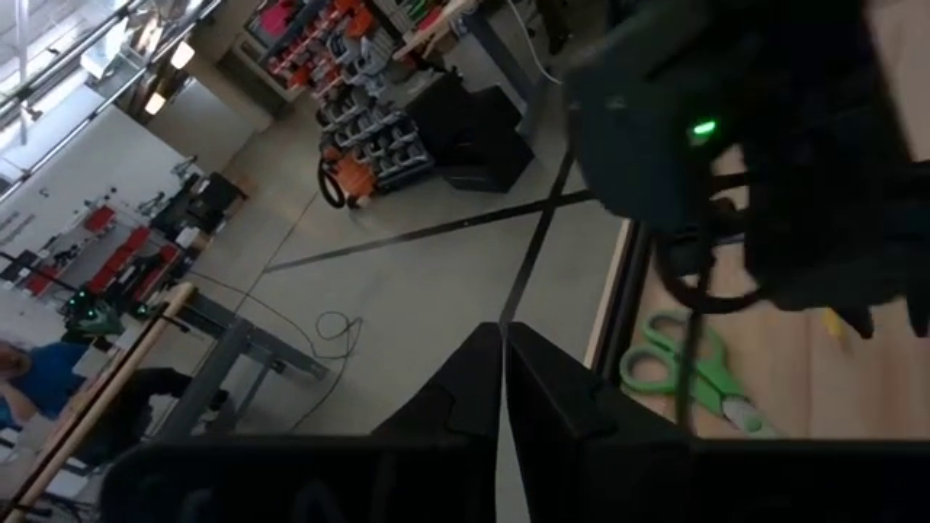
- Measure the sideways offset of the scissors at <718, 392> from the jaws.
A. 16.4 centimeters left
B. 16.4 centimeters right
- B. 16.4 centimeters right
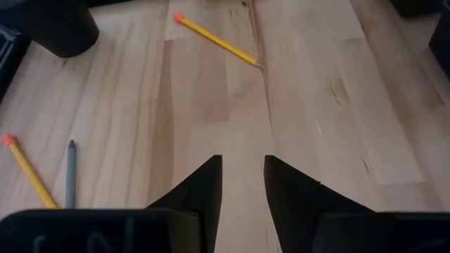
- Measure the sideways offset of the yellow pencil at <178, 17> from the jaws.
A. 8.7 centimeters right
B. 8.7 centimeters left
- B. 8.7 centimeters left
